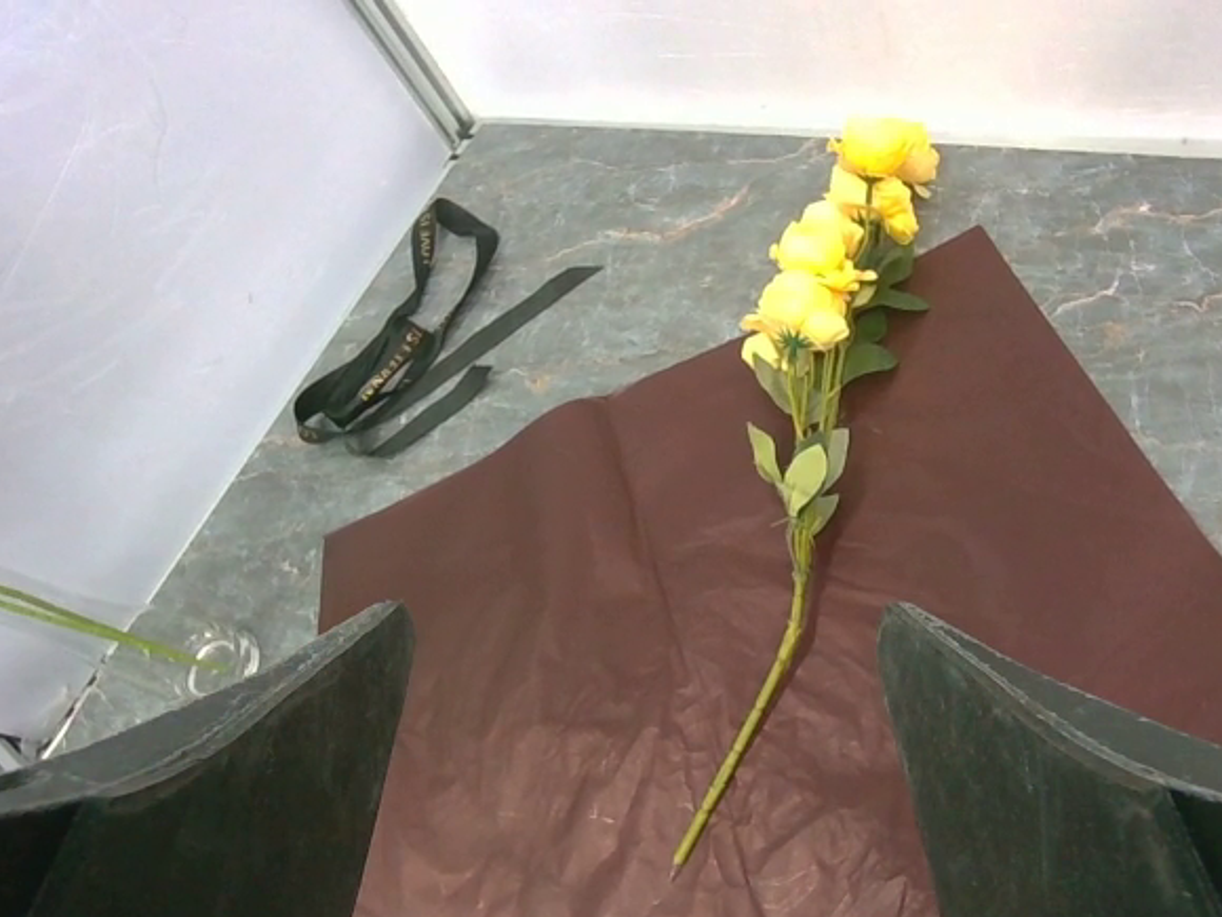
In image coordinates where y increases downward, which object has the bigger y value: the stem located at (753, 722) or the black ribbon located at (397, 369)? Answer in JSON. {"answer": "the stem"}
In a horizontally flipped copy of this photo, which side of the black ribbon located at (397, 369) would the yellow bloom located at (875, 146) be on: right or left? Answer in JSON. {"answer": "left"}
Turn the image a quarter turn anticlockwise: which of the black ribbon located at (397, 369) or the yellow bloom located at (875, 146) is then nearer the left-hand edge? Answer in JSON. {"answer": "the yellow bloom"}
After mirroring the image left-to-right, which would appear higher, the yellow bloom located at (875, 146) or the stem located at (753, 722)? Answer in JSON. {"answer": "the yellow bloom"}
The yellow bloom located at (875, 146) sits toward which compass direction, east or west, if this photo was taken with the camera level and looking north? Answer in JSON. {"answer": "east"}
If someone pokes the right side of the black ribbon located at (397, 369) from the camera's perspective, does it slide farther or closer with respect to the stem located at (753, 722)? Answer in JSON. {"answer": "farther"}
